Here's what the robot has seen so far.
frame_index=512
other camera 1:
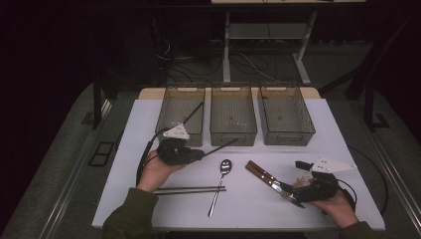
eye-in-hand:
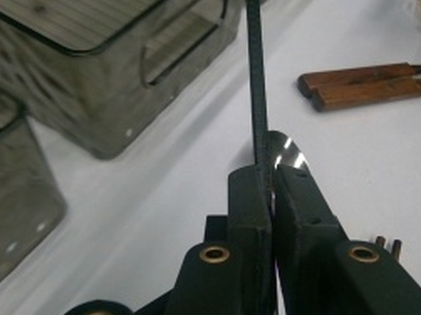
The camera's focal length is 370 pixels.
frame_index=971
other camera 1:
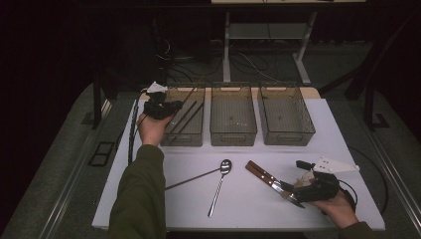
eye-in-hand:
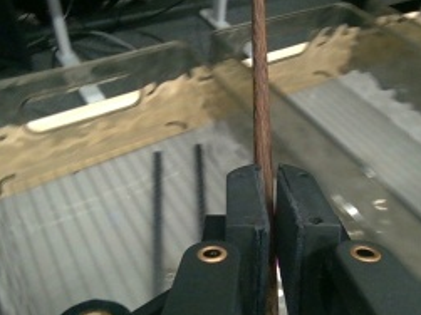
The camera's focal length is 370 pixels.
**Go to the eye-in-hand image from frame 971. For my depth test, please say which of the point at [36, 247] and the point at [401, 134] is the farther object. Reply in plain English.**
Between the point at [401, 134] and the point at [36, 247], the one that lies farther from the camera is the point at [401, 134].

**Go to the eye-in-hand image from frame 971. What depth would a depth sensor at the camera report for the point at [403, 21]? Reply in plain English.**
The point at [403, 21] lies at roughly 34.2 centimetres from the camera.

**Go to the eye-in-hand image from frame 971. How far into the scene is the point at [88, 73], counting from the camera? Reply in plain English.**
Measured from the camera, the point at [88, 73] is 24.9 centimetres away.

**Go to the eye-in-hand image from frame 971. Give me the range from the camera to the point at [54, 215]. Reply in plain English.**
Measured from the camera, the point at [54, 215] is 25.1 centimetres away.

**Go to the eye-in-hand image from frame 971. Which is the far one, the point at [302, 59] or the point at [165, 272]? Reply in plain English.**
Of the point at [302, 59] and the point at [165, 272], the one with the larger depth is the point at [302, 59].

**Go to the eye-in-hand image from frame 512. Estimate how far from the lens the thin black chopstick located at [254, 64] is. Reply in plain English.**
The thin black chopstick located at [254, 64] appears at a camera distance of 12.9 centimetres.

